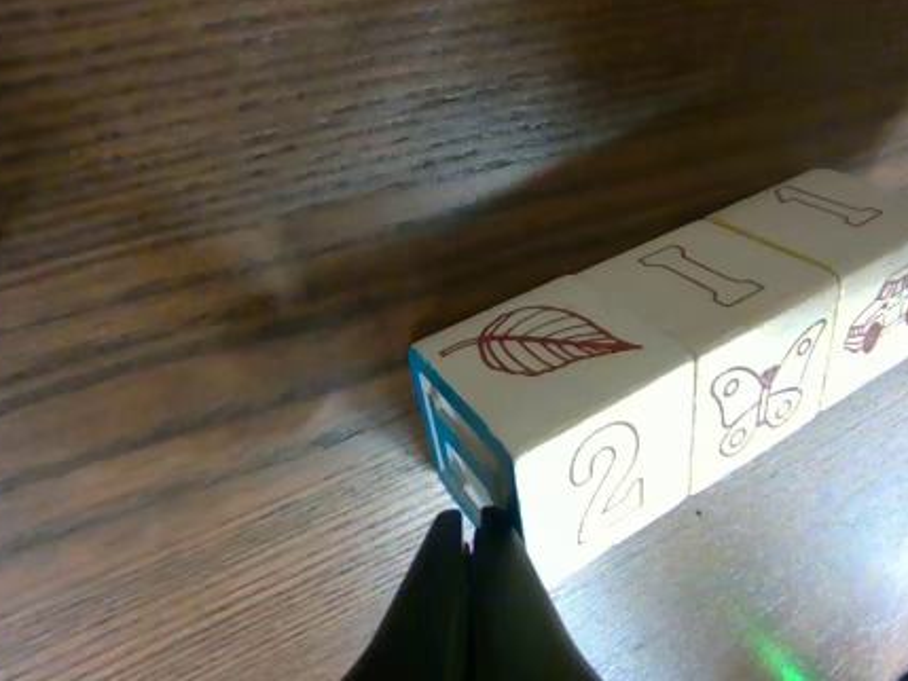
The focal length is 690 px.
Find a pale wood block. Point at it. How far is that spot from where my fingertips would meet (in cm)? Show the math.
Where the fingertips would meet: pixel (471, 545), depth ≈ 9.5 cm
Pale wood block: pixel (553, 381), depth ≈ 9.3 cm
Ahead = object depth - fingertip depth = 9.3 - 9.5 = -0.2 cm
Right of the fingertips ≈ 1.1 cm
Down from the fingertips ≈ -2.3 cm
Straight-line distance = √(ahead² + right² + down²) = √((-0.2)² + 1.1² + (-2.3)²) = 2.6 cm
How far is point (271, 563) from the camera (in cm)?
11.1
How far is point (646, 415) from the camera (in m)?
0.093
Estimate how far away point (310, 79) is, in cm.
8.3
